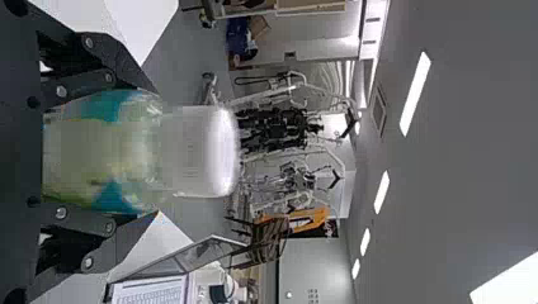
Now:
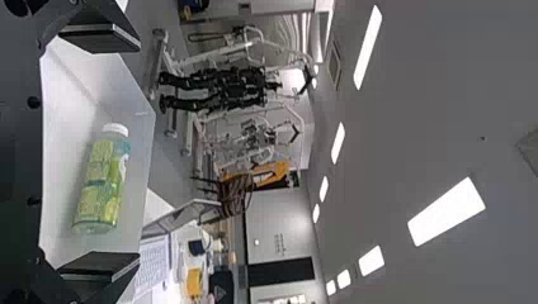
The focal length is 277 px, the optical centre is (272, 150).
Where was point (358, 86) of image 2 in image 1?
[404, 133]
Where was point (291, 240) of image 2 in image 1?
[326, 296]
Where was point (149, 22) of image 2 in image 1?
[200, 66]
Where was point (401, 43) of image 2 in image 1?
[453, 88]
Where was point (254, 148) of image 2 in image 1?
[292, 192]
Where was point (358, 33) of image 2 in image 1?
[404, 79]
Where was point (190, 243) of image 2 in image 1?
[211, 288]
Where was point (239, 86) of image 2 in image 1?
[280, 127]
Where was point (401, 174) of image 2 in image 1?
[458, 231]
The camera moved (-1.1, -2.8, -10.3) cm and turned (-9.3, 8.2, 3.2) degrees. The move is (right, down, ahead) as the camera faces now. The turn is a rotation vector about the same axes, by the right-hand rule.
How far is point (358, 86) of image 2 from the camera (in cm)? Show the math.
Match in image 1: (404, 133)
Lens distortion: small
With the camera's turn undone = (404, 133) rotated by (9.3, -8.2, -3.2) degrees = (358, 83)
Shift in y = 83 - 86 = -3 px, too small to triangulate
Estimated depth ≈ 417.8 cm
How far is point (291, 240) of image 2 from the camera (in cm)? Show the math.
Match in image 1: (326, 296)
Lens distortion: small
With the camera's turn undone = (326, 296) rotated by (9.3, -8.2, -3.2) degrees = (290, 239)
Shift in x = 290 - 291 = -1 px, too small to triangulate
Estimated depth ≈ 809.9 cm
